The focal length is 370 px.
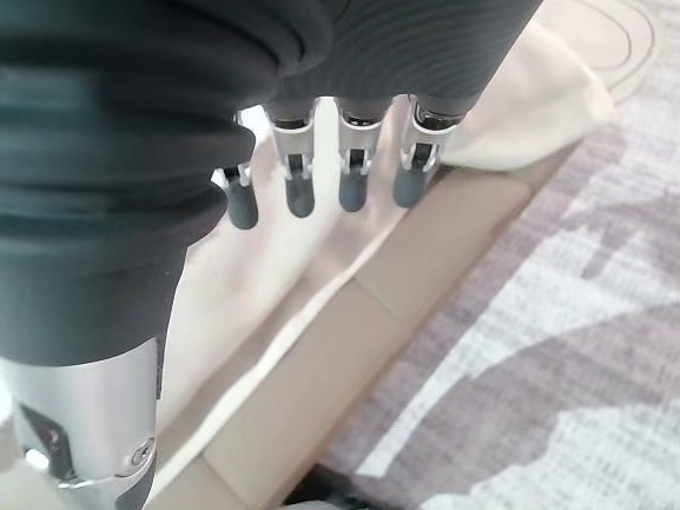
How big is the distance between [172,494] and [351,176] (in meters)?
0.334

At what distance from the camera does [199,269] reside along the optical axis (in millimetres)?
263

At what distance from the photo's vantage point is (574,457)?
495 millimetres

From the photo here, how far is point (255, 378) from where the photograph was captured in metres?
0.351

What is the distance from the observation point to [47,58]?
0.123ft

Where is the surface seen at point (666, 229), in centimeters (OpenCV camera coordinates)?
(51.2, -3.9, 62.5)

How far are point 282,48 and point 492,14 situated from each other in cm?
4.2

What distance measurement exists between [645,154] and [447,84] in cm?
77.4

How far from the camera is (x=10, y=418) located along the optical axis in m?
0.210

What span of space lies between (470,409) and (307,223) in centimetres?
40.2

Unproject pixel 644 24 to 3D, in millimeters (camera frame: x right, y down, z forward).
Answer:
(606, -461, 807)

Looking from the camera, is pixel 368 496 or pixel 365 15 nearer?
pixel 365 15

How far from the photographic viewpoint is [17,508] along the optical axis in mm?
235

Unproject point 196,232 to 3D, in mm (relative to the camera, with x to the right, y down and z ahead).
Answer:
(-24, -4, 61)

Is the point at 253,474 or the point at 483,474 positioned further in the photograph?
the point at 483,474

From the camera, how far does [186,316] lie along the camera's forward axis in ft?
0.889

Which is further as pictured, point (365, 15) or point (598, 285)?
point (598, 285)

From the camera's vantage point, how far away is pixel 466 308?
0.606 metres

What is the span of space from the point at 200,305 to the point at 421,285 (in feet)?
0.750

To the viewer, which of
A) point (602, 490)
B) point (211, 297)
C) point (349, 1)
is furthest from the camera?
point (602, 490)

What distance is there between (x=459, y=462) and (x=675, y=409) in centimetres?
29.1

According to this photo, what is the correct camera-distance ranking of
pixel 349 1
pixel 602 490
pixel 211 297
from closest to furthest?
pixel 349 1
pixel 211 297
pixel 602 490

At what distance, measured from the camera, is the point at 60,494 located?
0.062 metres
